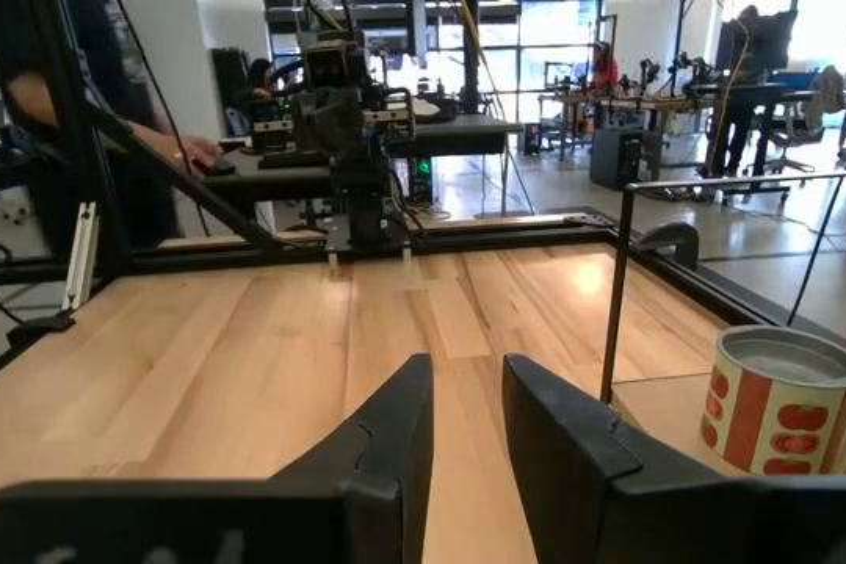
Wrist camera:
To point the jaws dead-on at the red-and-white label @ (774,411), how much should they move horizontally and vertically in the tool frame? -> 16.2 centimetres right; 9.0 centimetres down
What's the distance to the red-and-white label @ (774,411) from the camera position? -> ~24.9 centimetres
